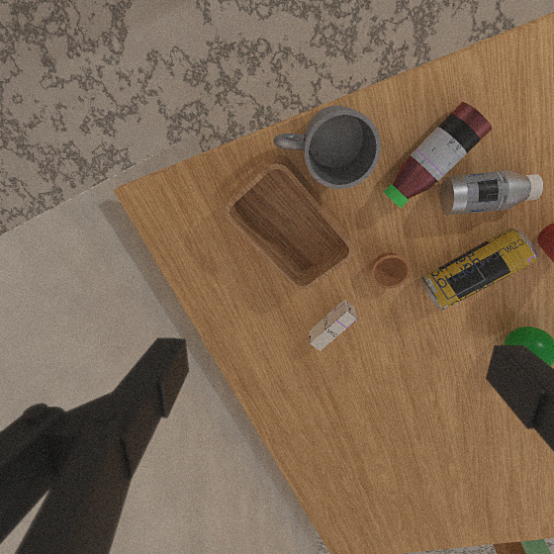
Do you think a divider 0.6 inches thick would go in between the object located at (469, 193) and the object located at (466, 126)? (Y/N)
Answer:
N.
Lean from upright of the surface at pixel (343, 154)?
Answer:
Roughly 90°.
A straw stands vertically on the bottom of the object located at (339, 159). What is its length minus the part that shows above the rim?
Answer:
Roughly 3.1 inches.
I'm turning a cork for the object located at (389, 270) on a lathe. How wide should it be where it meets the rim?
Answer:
Roughly 1.8 inches.
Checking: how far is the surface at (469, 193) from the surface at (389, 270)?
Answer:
Roughly 5.8 inches.
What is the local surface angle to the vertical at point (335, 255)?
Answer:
Roughly 0°.
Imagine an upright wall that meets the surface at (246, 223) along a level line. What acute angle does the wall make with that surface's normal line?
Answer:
Roughly 88°.
